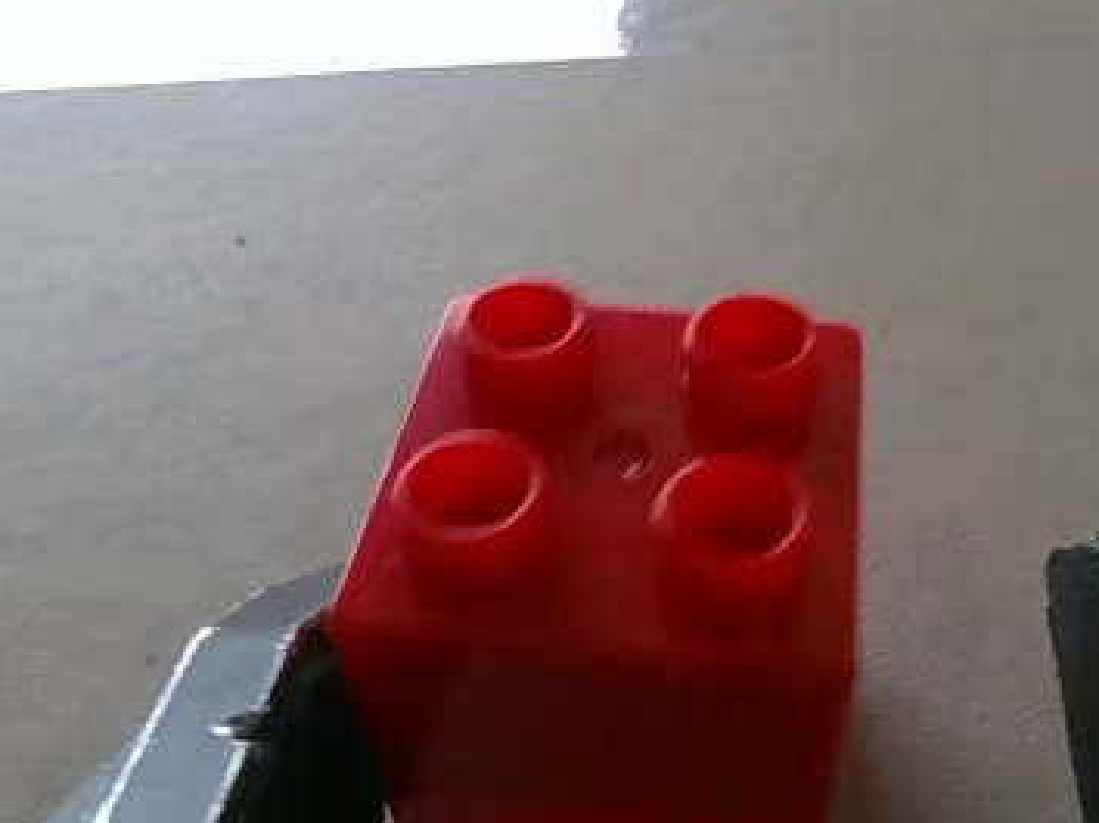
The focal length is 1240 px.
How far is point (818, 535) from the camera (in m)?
0.08
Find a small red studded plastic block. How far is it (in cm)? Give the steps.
Location: (597, 600)
Opposite edges: (349, 566), (854, 628)
Size in pixels = √((854 - 349)² + (628 - 566)²) = 509 px
Actual size ≈ 3.3 cm
Depth = focal length · actual size / size in pixels = 1240 · 3.3 / 509 = 8.0 cm
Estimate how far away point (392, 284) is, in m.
0.15
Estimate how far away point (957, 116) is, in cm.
16.5
